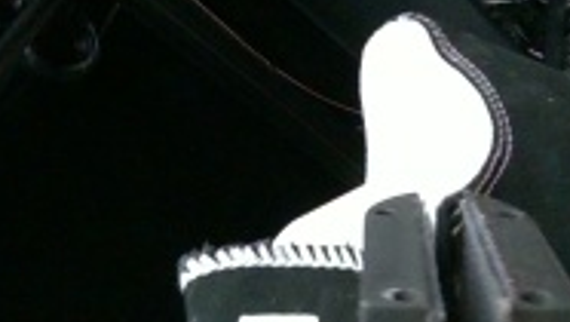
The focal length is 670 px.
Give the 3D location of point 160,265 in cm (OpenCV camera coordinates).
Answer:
(-23.2, 20.1, 130.7)

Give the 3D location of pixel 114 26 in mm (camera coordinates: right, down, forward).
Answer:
(-338, -272, 1425)

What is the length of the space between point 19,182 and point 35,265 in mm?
145

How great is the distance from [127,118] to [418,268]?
1344 mm

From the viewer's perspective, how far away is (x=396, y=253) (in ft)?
0.281

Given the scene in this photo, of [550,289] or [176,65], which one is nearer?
[550,289]

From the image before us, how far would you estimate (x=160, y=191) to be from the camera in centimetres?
136.8

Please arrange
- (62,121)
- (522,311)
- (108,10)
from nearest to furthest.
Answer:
(522,311) < (62,121) < (108,10)

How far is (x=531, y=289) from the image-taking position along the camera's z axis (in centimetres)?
7.4

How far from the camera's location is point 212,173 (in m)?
1.454

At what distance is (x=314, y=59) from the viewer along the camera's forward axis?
1.547 meters

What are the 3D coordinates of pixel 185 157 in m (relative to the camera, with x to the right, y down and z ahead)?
(-0.201, -0.005, 1.428)

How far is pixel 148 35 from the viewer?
4.801 ft

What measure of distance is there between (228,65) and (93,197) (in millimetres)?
401

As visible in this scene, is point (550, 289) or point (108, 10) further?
point (108, 10)

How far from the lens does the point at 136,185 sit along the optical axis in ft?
4.395

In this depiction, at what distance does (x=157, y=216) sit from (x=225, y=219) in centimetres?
14.8

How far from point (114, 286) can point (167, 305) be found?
10.3 cm

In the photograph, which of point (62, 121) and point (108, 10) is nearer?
point (62, 121)

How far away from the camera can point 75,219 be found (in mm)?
1242

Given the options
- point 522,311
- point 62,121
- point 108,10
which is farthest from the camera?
point 108,10

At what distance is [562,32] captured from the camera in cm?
173.8

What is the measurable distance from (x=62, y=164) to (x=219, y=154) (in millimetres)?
334
